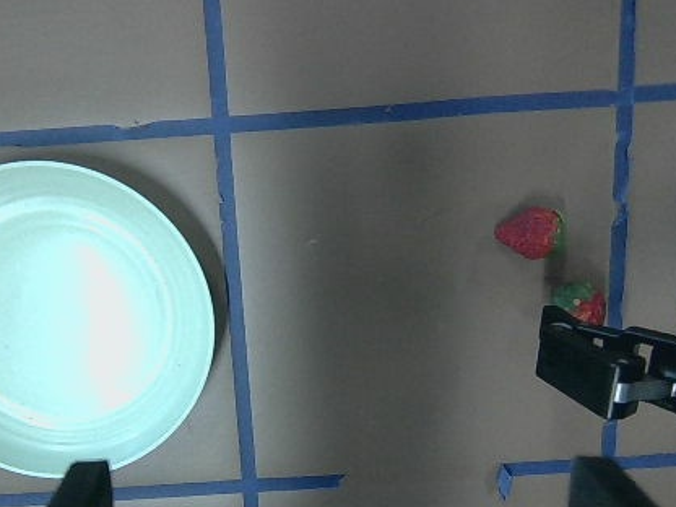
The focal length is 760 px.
(1) what is distance of point (x=606, y=262) to the camera
A) 25.8 centimetres B) 48.2 centimetres
Solution: B
(2) How far is point (x=5, y=7) from me, looking through this camera?
A) 73.7 centimetres B) 42.7 centimetres
Solution: B
(3) Estimate the real-world distance between point (x=5, y=7) and point (x=160, y=325).
A) 20.3 centimetres B) 38.8 centimetres
Solution: A
